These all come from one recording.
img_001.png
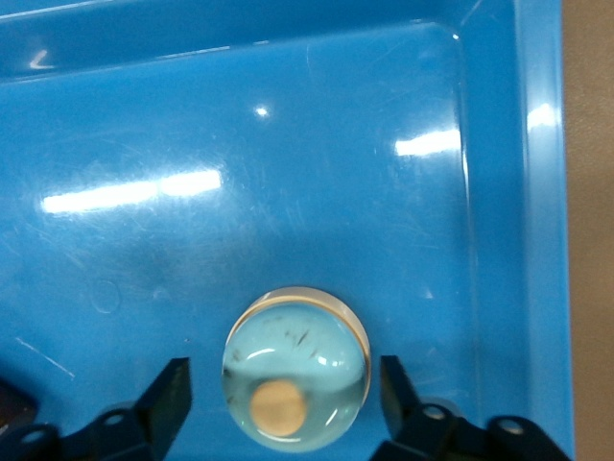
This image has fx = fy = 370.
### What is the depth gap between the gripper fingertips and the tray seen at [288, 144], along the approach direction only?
0.5 inches.

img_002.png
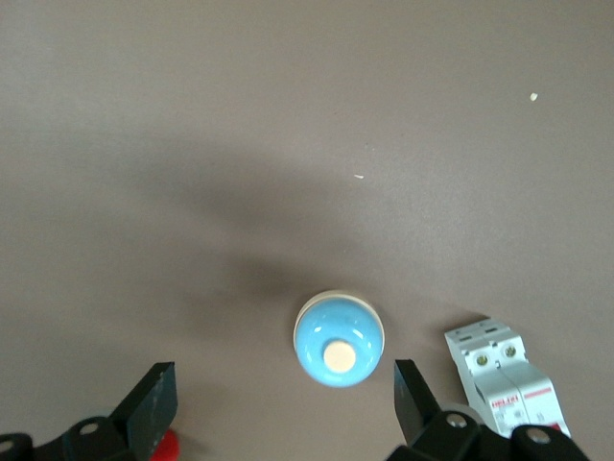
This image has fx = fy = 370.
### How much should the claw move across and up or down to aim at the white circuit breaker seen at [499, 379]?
Right 4.8 inches and down 1.2 inches.

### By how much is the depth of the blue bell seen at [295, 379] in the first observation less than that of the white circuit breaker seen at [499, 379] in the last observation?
3.1 inches.

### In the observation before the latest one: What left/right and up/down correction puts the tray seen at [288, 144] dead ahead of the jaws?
Right 0.1 inches and up 3.8 inches.

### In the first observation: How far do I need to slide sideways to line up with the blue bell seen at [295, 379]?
Right 0.2 inches.

